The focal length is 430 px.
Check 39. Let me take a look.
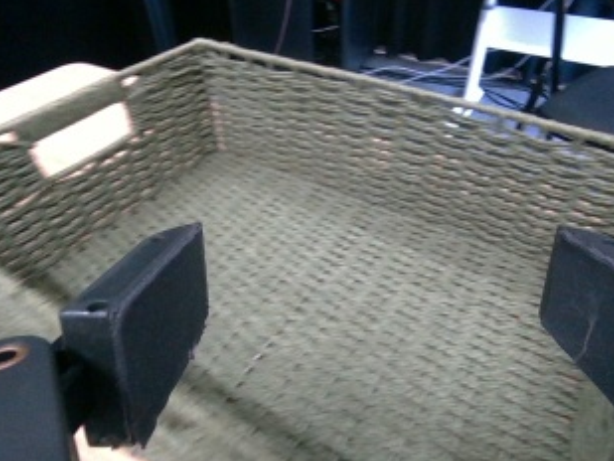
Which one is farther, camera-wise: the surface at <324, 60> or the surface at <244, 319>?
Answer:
The surface at <324, 60> is the more distant one.
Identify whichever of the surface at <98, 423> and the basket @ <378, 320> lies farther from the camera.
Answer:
That would be the basket @ <378, 320>.
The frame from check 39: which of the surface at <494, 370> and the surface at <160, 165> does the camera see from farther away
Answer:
I think the surface at <160, 165>.
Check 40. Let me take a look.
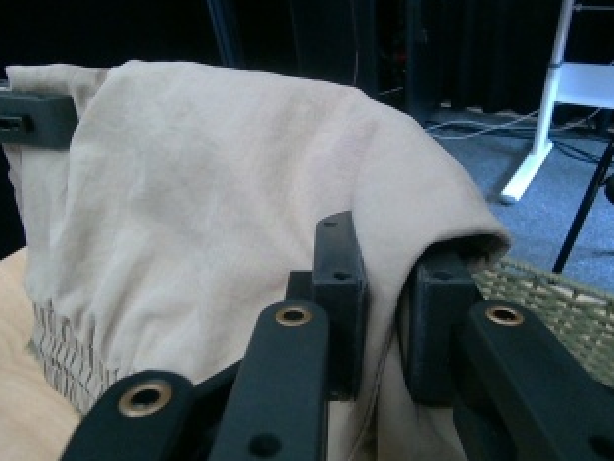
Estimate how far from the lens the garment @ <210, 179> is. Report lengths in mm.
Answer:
Approximately 156mm.
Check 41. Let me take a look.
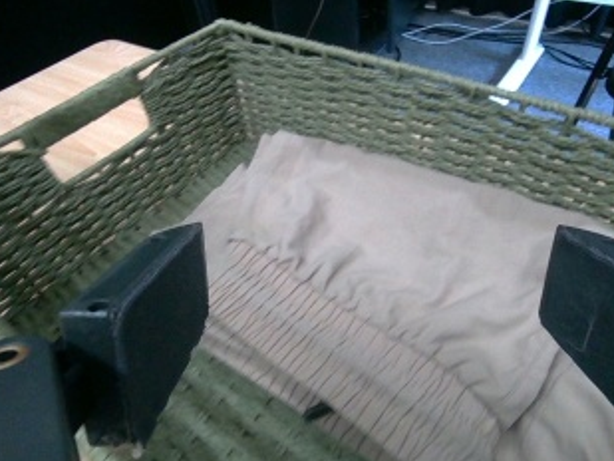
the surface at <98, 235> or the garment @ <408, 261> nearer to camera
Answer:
I'd say the garment @ <408, 261>.
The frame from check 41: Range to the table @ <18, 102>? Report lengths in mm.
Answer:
I'd estimate 552mm.
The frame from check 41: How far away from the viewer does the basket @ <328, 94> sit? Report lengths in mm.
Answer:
Approximately 326mm.
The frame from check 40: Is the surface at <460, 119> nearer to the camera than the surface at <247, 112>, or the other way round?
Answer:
The surface at <247, 112>.
